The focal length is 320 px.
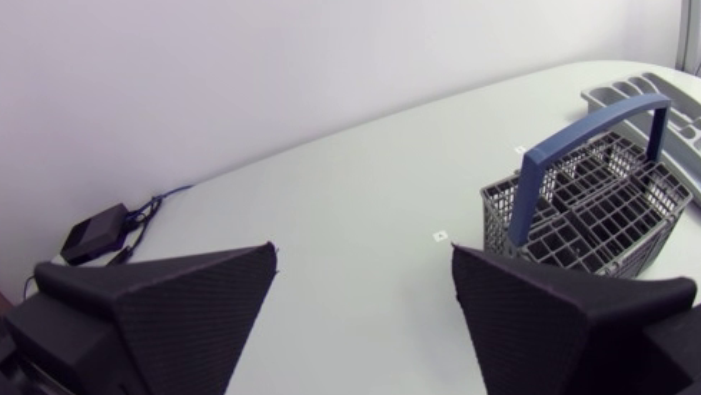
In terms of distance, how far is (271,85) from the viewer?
0.643 m

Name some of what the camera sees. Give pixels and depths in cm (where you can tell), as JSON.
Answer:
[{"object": "basket", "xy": [591, 201], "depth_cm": 25.3}, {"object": "black power adapter", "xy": [96, 233]}]

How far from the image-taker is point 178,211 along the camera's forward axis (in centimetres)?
67.7

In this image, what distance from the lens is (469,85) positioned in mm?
726

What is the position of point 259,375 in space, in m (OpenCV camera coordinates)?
(-0.116, 0.224, 0.352)

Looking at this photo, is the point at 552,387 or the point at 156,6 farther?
the point at 156,6

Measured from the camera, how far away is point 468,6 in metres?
0.600

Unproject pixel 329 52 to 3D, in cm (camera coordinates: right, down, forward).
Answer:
(-4.7, -29.9, 62.3)

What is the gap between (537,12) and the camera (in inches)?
24.46

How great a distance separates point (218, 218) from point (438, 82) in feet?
1.887

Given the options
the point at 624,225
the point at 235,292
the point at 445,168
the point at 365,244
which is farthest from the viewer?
the point at 445,168

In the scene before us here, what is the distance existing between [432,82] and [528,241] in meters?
0.552

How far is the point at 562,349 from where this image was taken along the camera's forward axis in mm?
42

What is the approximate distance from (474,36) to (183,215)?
0.781 metres

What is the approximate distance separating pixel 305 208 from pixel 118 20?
565 millimetres

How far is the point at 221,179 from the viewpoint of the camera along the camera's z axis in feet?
2.366

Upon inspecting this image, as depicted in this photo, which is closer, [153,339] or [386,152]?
[153,339]

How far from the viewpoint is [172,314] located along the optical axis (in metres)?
0.057
